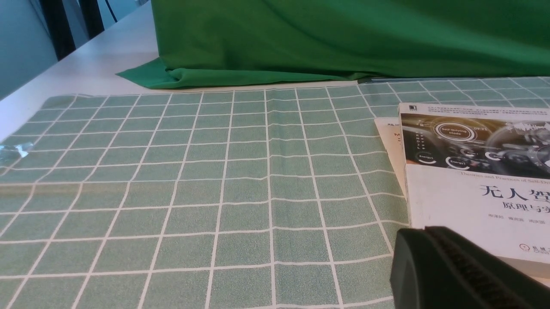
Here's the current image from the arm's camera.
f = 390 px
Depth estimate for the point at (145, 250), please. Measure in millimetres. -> Somewhere near 308 millimetres.
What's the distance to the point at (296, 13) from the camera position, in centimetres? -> Somewhere near 52.8 centimetres.
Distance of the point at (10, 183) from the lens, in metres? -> That's 0.381 metres.
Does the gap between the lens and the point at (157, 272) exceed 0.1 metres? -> yes
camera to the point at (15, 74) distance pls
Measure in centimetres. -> 108.3 centimetres or so.
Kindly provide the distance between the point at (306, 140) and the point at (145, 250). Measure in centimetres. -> That's roughly 21.9 centimetres.
